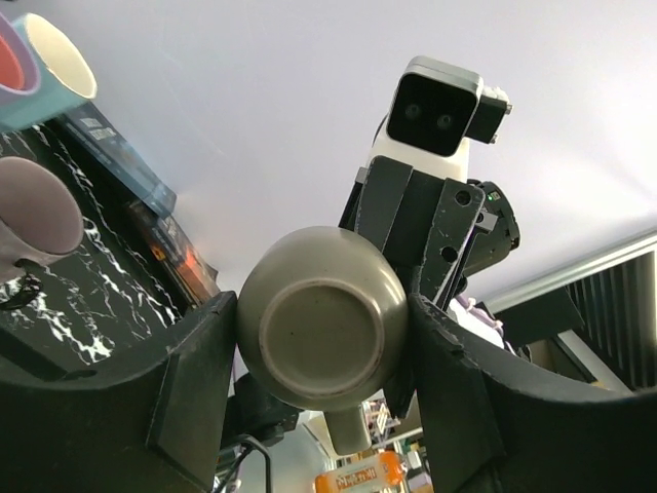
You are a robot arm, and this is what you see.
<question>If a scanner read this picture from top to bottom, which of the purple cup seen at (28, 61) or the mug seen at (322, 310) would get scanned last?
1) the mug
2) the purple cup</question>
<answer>1</answer>
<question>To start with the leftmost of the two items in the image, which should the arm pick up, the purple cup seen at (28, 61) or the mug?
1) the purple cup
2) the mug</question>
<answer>1</answer>
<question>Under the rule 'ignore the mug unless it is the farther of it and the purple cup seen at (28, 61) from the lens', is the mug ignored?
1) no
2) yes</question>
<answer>2</answer>
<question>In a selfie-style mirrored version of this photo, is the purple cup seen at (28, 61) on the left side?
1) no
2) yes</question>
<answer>1</answer>
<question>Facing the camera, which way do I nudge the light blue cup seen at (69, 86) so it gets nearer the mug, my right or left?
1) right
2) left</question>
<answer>2</answer>
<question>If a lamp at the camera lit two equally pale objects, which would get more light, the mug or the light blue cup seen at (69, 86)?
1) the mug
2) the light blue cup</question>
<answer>1</answer>
